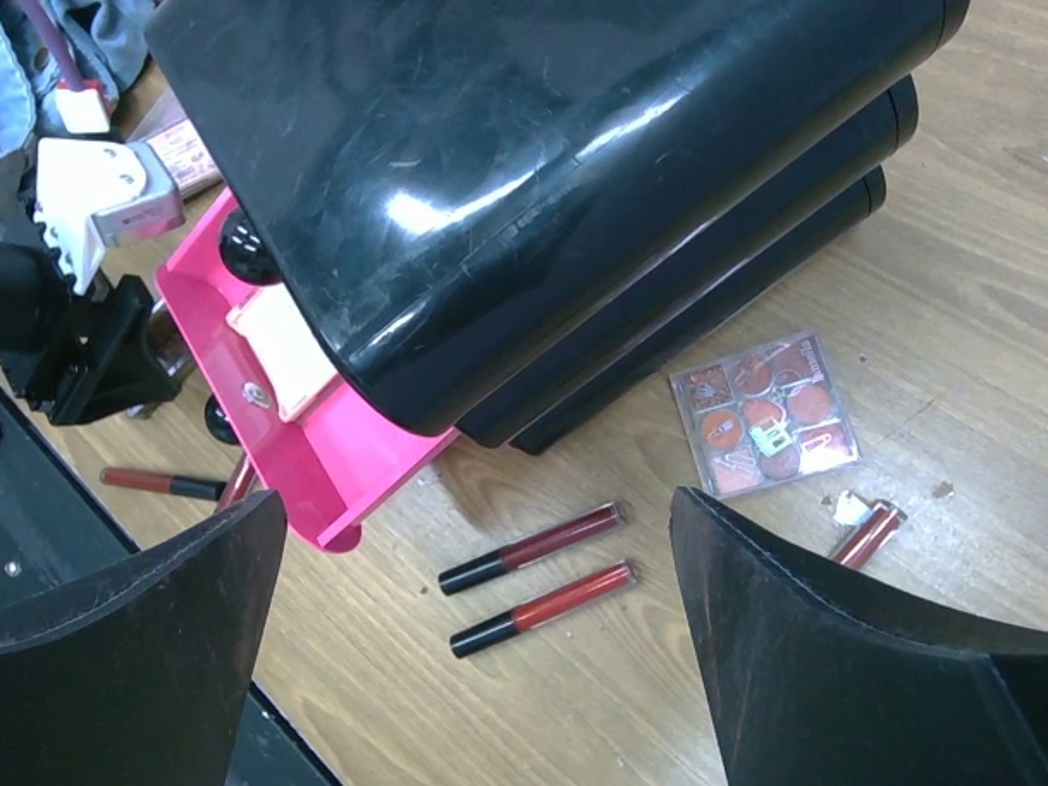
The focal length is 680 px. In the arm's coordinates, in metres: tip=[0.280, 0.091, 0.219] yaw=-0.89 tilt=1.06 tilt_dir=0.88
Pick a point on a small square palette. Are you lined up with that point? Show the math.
Small square palette: pixel (766, 422)
Spot straight below the gripper: (630, 514)
Gap right in the image ≈ 0.067 m
Gap up in the image ≈ 0.042 m
Image right, in the arm's axes = (cos(yaw), sin(yaw)) = (cos(-0.89), sin(-0.89)) = (0.629, -0.777)
Image up, in the arm's axes = (-sin(yaw), cos(yaw)) = (0.777, 0.629)
Move = gap right × image right + gap up × image up = 0.067 × (0.629, -0.777) + 0.042 × (0.777, 0.629) = (0.075, -0.026) m
Goal = tip + move = (0.280, 0.091) + (0.075, -0.026) = (0.355, 0.065) m
Length of the move = √(0.075² + (-0.026)²) = 0.079 m
Lined up (within 0.02 m)? 0.079 ≥ 0.02, so no
